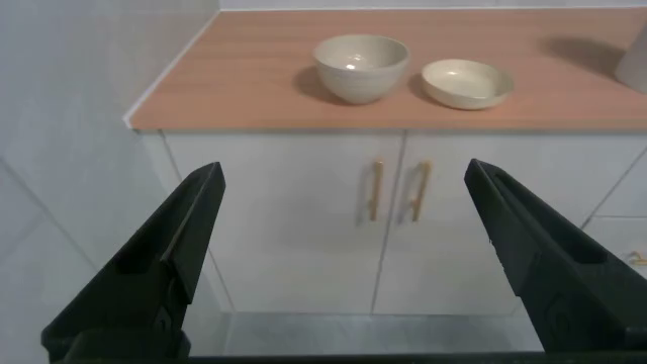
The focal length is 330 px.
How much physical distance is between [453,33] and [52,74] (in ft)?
2.39

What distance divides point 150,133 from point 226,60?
22.3 centimetres

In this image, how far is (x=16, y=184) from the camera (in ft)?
0.90

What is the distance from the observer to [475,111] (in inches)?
18.85

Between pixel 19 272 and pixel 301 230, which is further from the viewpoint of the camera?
pixel 301 230

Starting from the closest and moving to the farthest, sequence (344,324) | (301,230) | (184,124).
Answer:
1. (184,124)
2. (301,230)
3. (344,324)

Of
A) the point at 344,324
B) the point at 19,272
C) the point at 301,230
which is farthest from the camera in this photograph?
the point at 344,324

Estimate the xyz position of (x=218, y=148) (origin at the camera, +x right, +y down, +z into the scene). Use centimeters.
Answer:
(-15.2, -5.6, 48.5)

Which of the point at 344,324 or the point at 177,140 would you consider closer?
the point at 177,140

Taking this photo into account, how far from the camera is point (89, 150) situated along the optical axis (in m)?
0.35

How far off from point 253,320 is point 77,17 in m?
0.89

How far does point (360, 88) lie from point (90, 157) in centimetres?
33.9

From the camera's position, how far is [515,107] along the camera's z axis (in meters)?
0.50

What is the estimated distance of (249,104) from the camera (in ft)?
1.55

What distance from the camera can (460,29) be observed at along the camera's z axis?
743 mm

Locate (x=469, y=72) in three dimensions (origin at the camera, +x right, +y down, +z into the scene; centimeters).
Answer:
(24.6, -19.0, 55.0)

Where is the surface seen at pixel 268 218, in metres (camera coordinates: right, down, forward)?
(-0.098, 0.059, 0.597)

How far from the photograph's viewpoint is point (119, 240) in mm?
411

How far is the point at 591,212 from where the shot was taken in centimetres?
57.4

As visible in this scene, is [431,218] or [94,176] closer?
[94,176]

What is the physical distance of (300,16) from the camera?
0.80 m

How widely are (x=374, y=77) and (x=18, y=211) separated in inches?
16.01

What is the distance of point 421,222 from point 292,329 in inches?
23.34
